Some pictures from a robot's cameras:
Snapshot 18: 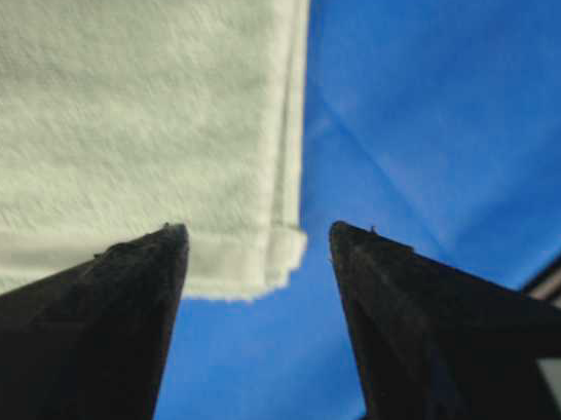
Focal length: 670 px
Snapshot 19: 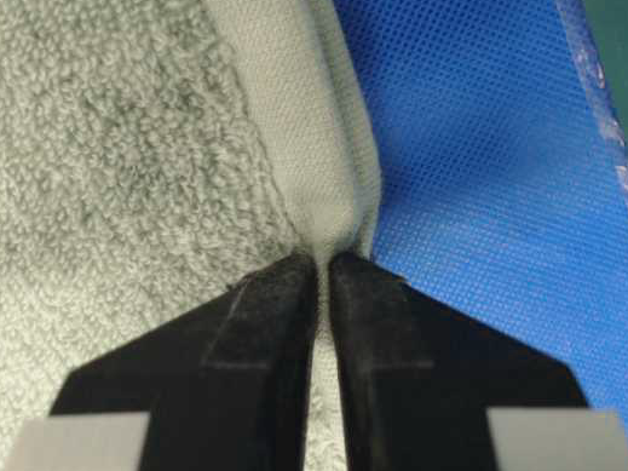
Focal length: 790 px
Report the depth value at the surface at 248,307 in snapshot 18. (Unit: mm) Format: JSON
{"estimate_mm": 300}
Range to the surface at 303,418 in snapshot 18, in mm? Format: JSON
{"estimate_mm": 324}
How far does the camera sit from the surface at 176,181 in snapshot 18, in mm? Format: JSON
{"estimate_mm": 269}
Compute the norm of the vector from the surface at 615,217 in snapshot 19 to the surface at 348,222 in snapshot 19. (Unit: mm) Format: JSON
{"estimate_mm": 53}
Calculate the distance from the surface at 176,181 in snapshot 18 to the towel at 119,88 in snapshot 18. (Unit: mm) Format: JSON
{"estimate_mm": 42}
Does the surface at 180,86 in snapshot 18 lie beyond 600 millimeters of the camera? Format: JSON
{"estimate": false}
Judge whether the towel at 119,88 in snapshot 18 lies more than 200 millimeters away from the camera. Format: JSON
{"estimate": true}
